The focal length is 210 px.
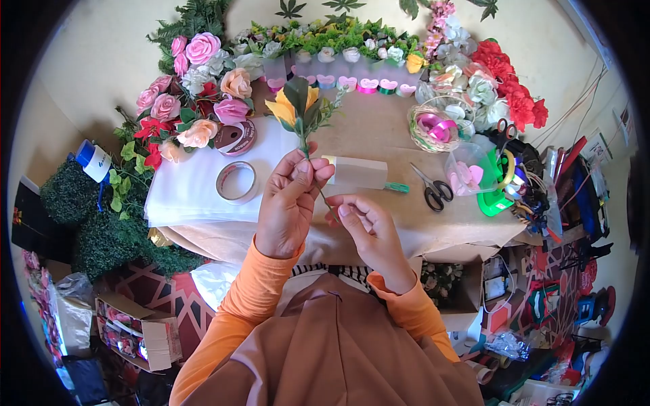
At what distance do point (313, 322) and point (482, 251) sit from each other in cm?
70.8

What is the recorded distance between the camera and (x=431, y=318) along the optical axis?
0.948ft

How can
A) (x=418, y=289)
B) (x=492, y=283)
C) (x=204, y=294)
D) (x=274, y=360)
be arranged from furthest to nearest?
(x=492, y=283)
(x=204, y=294)
(x=418, y=289)
(x=274, y=360)

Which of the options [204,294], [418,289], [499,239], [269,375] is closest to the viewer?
[269,375]

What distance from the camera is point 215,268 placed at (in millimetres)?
671

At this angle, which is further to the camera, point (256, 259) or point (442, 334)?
point (442, 334)

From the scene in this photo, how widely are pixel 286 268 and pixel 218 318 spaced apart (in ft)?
0.557

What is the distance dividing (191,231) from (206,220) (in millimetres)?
135

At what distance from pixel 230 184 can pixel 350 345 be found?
35.1cm

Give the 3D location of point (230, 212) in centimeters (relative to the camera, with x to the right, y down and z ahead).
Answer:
(-18.0, 1.9, 35.8)

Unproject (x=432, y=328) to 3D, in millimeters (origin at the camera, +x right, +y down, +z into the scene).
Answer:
(185, 222, 282)

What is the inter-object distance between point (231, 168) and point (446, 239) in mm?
488

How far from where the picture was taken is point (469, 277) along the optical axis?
721 millimetres

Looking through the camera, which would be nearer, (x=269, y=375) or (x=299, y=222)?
(x=269, y=375)

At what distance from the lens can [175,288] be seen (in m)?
0.785

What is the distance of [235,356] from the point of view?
171mm

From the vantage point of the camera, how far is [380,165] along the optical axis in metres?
0.350

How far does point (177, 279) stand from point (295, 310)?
856 millimetres

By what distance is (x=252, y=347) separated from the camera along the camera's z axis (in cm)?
18.1

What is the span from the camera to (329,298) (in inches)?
12.60

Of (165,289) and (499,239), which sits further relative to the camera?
(165,289)

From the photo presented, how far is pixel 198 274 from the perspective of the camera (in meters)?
0.622

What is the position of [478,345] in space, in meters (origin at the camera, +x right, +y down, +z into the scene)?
(0.834, 0.791, 0.699)
